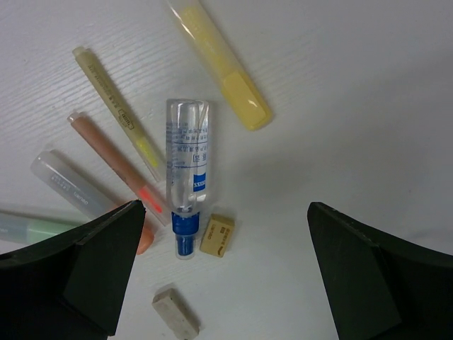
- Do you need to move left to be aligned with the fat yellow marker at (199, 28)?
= yep
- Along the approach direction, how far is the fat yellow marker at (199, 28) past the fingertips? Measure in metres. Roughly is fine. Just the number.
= 0.12
